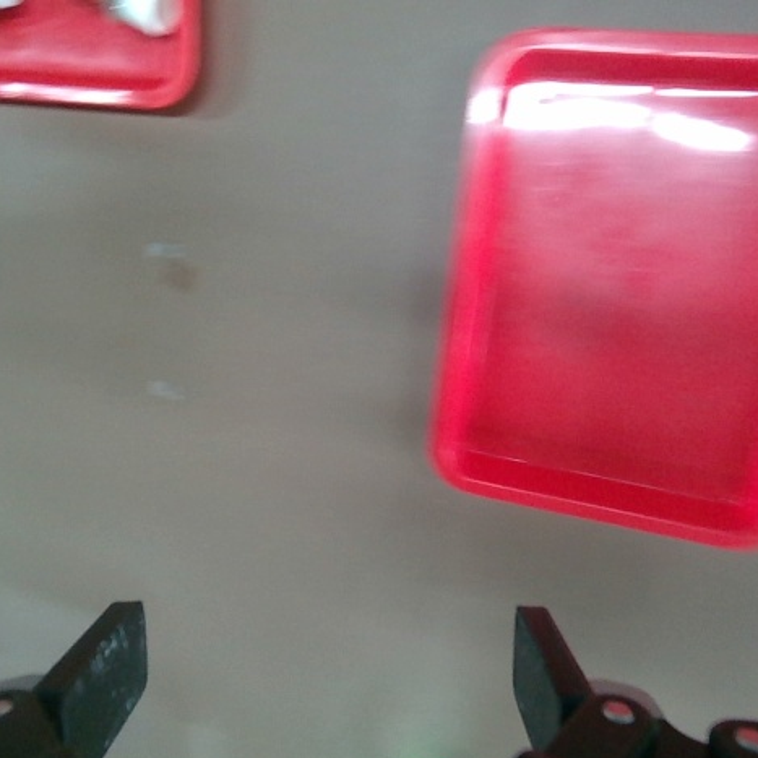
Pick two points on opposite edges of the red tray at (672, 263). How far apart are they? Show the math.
Physical size ≈ 33.3 cm
Edge pixels: (641, 527), (694, 35)
Size in the image = √((694 − 641)² + (527 − 35)²) = 495 px
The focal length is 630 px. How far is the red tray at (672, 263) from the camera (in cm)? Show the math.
Distance from the camera = focal length × physical size ÷ size in the image = 630 × 33.3 ÷ 495 = 42.4 cm
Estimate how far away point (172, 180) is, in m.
0.532
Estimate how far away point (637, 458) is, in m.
0.485
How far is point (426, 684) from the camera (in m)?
0.610
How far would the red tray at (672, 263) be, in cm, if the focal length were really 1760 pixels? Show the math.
Distance from the camera = focal length × physical size ÷ size in the image = 1760 × 33.3 ÷ 495 = 118.4 cm
